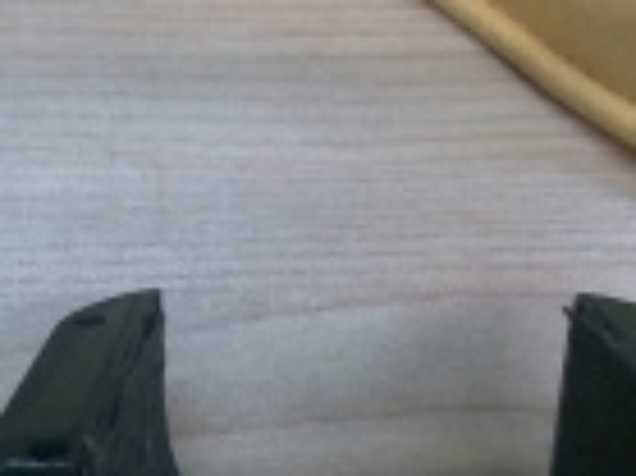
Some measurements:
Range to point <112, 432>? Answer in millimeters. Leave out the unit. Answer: 75
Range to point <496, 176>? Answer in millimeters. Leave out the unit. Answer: 127
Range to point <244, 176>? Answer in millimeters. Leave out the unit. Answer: 124
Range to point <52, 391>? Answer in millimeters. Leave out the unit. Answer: 78
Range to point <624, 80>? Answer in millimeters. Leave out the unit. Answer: 124
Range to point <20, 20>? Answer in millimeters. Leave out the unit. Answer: 130
